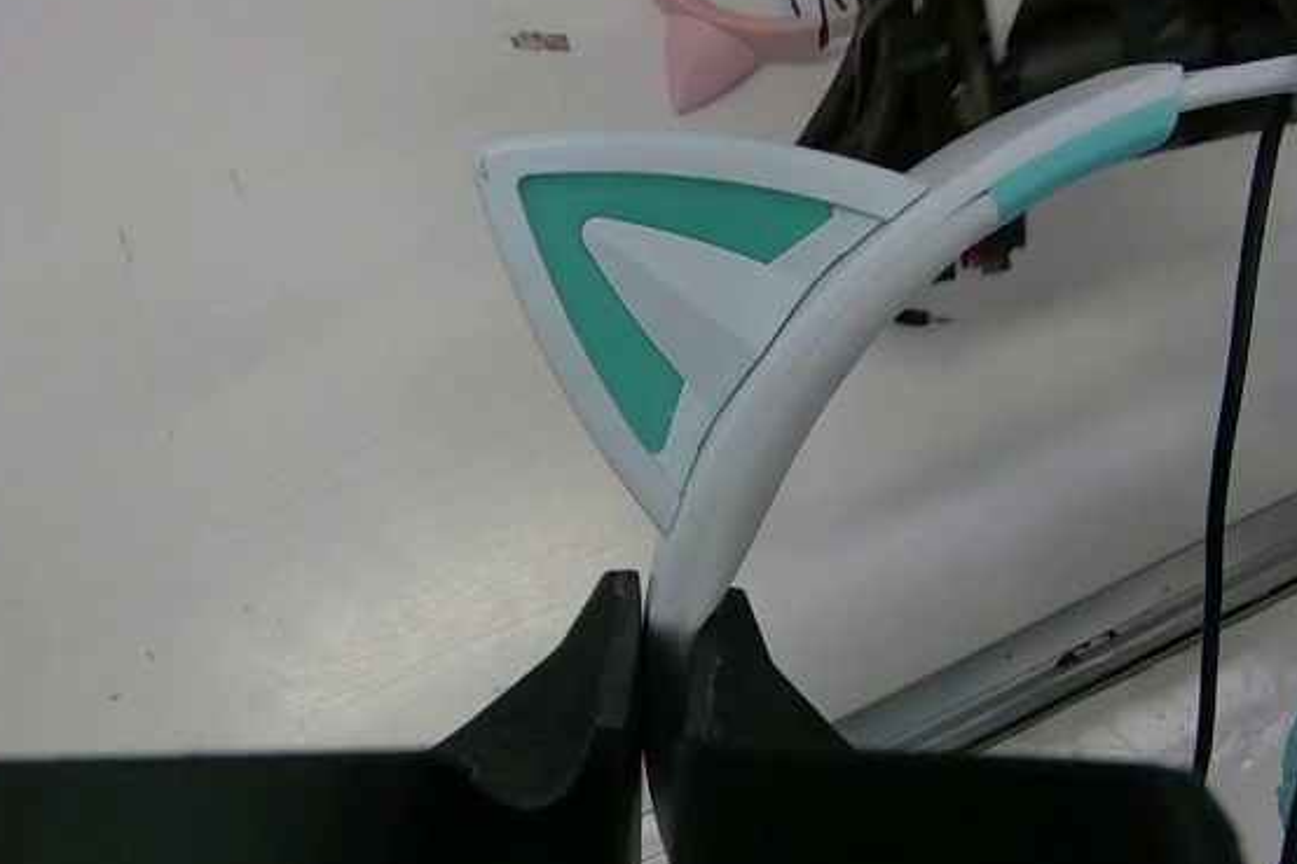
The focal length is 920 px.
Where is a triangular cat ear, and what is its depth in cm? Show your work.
Location: (661, 254)
Edge pixels: (505, 140), (770, 341)
Span in the image = √((770 − 505)² + (341 − 140)²) = 333 px
Real span ≈ 3.9 cm
Distance = focal length × real span / span in the image = 920 × 3.9 / 333 = 10.8 cm
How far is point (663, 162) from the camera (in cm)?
10.6
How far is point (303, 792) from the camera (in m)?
0.034
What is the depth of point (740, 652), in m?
0.107
